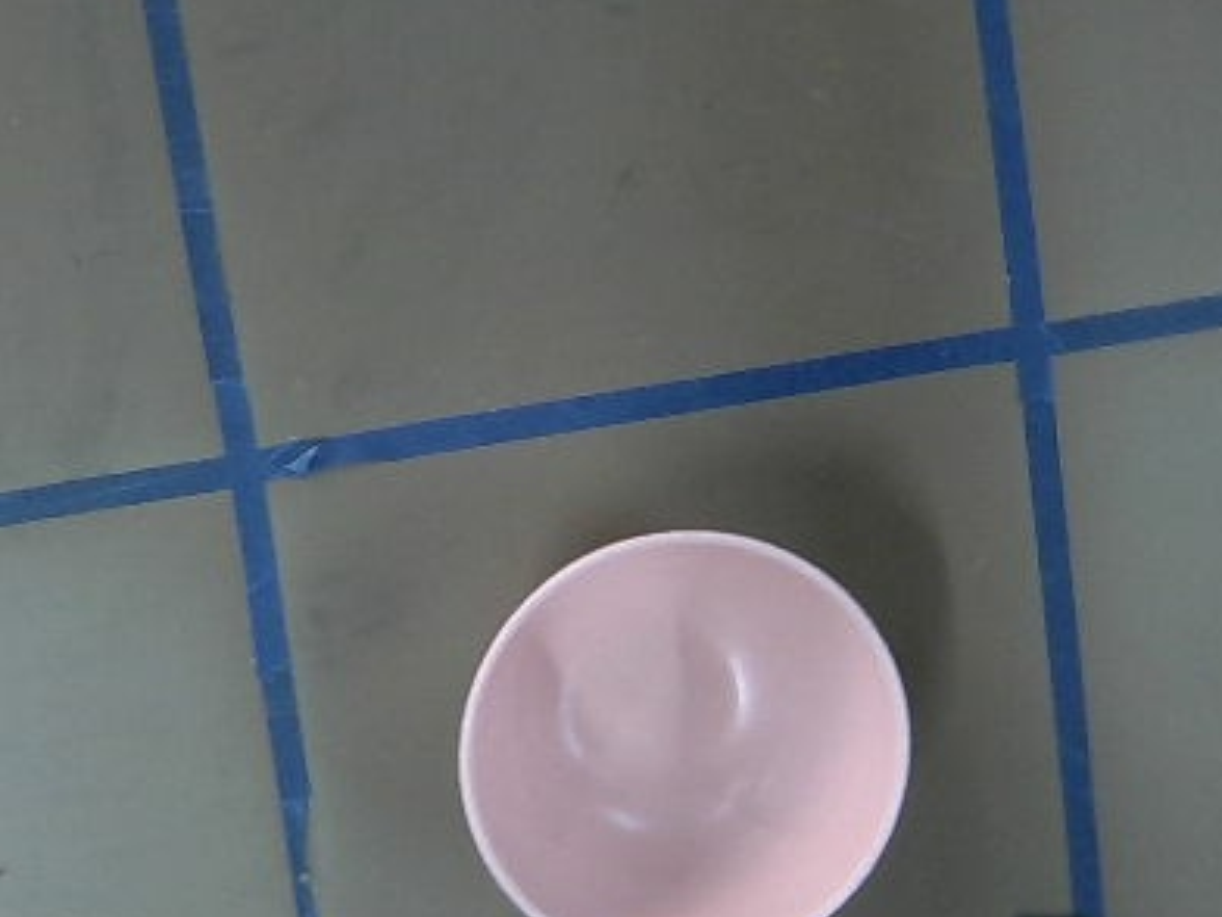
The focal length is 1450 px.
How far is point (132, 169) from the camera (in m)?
0.41
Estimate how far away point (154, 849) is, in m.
0.43
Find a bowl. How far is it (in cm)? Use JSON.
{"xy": [684, 731], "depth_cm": 43.0}
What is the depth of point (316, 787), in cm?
43.4
